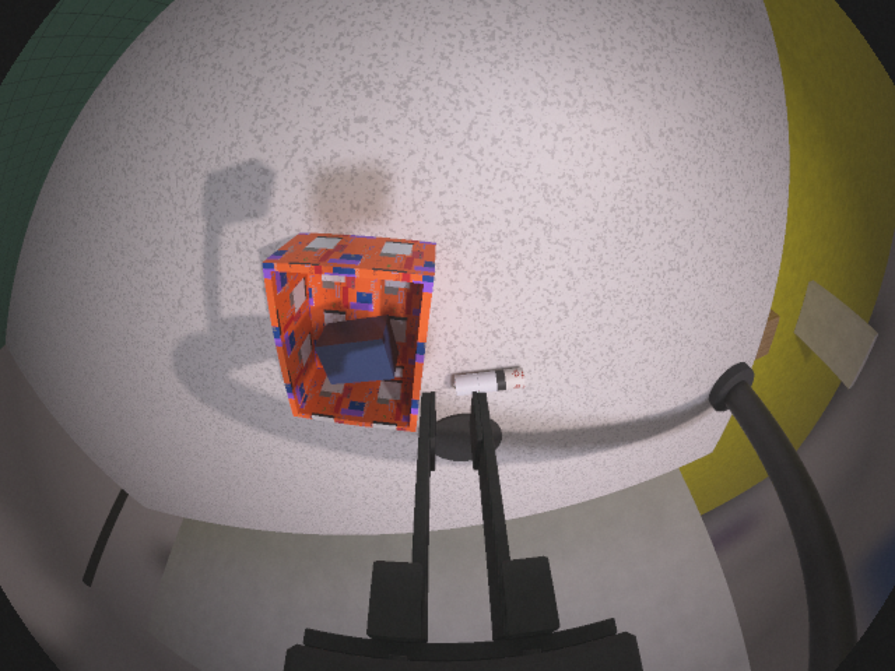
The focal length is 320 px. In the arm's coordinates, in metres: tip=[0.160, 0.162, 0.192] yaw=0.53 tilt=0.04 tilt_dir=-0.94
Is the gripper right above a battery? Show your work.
Battery: at (490, 382)
Where the gripper would land: (447, 282)
Offset right in the image ≈ 0.043 m
Offset up in the image ≈ -0.097 m
Image right, in the arm's axes = (cos(yaw), sin(yaw)) = (cos(0.53), sin(0.53)) = (0.863, 0.506)
Image up, in the arm's axes = (-sin(yaw), cos(yaw)) = (-0.506, 0.863)
Move = offset right × image right + offset up × image up = 0.043 × (0.863, 0.506) + (-0.097) × (-0.506, 0.863) = (0.086, -0.062) m
Target = tip + move = (0.160, 0.162) + (0.086, -0.062) = (0.246, 0.100) m
Distance to move = √(0.086² + (-0.062)²) = 0.106 m
Lined up (within 0.02 m)? 0.106 ≥ 0.02, so no
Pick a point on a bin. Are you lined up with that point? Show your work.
Bin: at (350, 301)
Where the gripper would land: (447, 282)
Offset right in the image ≈ -0.087 m
Offset up in the image ≈ -0.015 m
Image right, in the arm's axes = (cos(yaw), sin(yaw)) = (cos(0.53), sin(0.53)) = (0.863, 0.506)
Image up, in the arm's axes = (-sin(yaw), cos(yaw)) = (-0.506, 0.863)
Move = offset right × image right + offset up × image up = -0.087 × (0.863, 0.506) + (-0.015) × (-0.506, 0.863) = (-0.067, -0.057) m
Target = tip + move = (0.160, 0.162) + (-0.067, -0.057) = (0.093, 0.105) m
Distance to move = √((-0.067)² + (-0.057)²) = 0.088 m
Lined up (within 0.02 m)? 0.088 ≥ 0.02, so no
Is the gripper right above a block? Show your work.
Block: at (358, 350)
Where the gripper would land: (447, 282)
Offset right in the image ≈ -0.074 m
Offset up in the image ≈ -0.041 m
Image right, in the arm's axes = (cos(yaw), sin(yaw)) = (cos(0.53), sin(0.53)) = (0.863, 0.506)
Image up, in the arm's axes = (-sin(yaw), cos(yaw)) = (-0.506, 0.863)
Move = offset right × image right + offset up × image up = -0.074 × (0.863, 0.506) + (-0.041) × (-0.506, 0.863) = (-0.043, -0.073) m
Target = tip + move = (0.160, 0.162) + (-0.043, -0.073) = (0.117, 0.089) m
Distance to move = √((-0.043)² + (-0.073)²) = 0.085 m
Lined up (within 0.02 m)? 0.085 ≥ 0.02, so no
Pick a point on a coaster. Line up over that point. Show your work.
Coaster: at (457, 438)
Where the gripper would land: (447, 282)
Offset right in the image ≈ 0.016 m
Offset up in the image ≈ -0.205 m
Image right, in the arm's axes = (cos(yaw), sin(yaw)) = (cos(0.53), sin(0.53)) = (0.863, 0.506)
Image up, in the arm's axes = (-sin(yaw), cos(yaw)) = (-0.506, 0.863)
Move = offset right × image right + offset up × image up = 0.016 × (0.863, 0.506) + (-0.205) × (-0.506, 0.863) = (0.118, -0.169) m
Target = tip + move = (0.160, 0.162) + (0.118, -0.169) = (0.278, -0.007) m
Distance to move = √(0.118² + (-0.169)²) = 0.206 m
Lined up before the move (within 0.02 m)? 0.206 ≥ 0.02, so no
